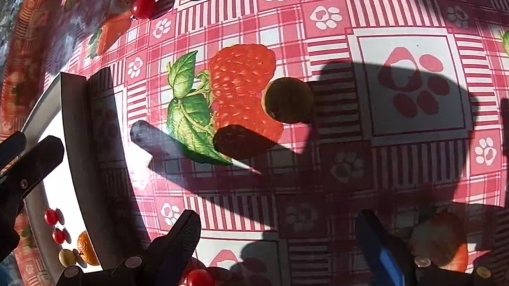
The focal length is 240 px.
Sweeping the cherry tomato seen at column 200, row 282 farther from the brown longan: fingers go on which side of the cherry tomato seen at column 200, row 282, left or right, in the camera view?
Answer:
Right
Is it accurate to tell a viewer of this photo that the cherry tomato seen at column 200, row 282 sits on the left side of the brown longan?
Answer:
Yes
